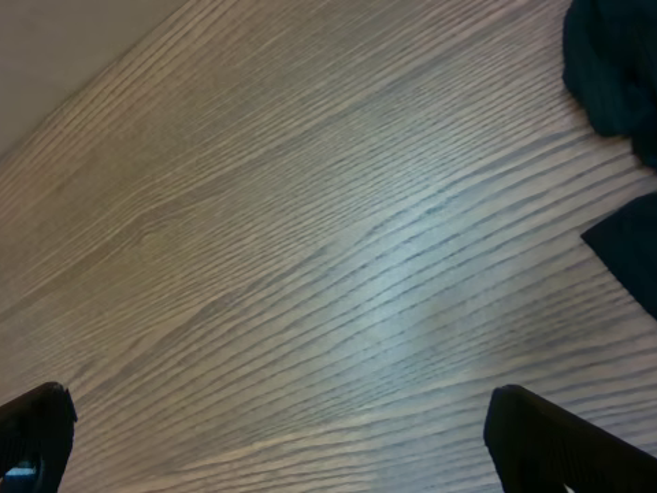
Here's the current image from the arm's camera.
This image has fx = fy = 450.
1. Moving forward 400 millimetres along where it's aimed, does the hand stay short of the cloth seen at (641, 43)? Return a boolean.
false
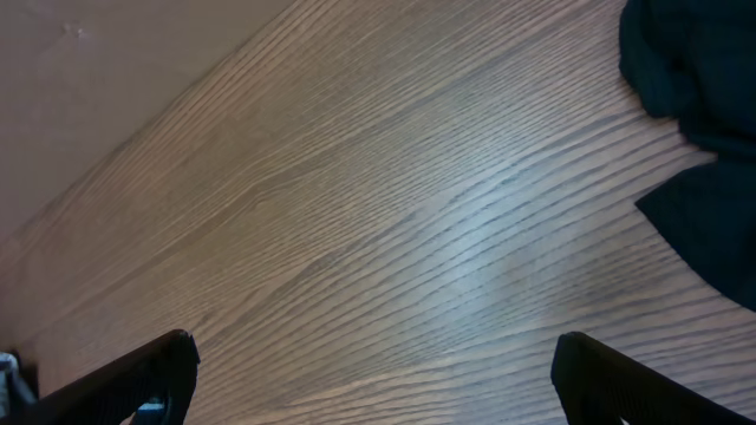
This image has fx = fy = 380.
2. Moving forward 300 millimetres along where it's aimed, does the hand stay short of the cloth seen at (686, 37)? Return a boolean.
false
